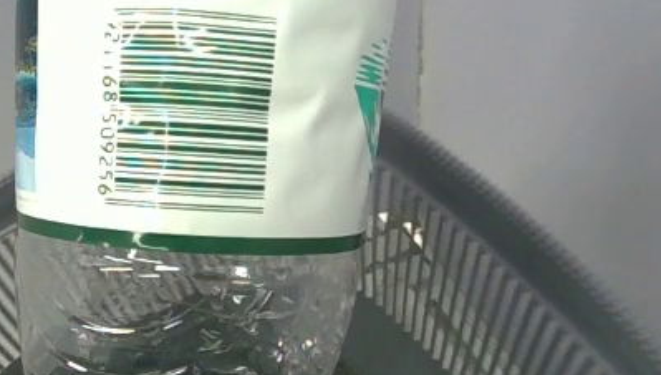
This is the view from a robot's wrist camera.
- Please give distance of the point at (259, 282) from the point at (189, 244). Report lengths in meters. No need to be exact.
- ~0.01 m
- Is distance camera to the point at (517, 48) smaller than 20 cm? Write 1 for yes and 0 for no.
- 0
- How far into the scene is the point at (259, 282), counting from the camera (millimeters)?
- About 99 mm.
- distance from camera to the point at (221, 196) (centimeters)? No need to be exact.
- Close to 10 cm.
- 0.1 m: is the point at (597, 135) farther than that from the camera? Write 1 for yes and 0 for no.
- 1
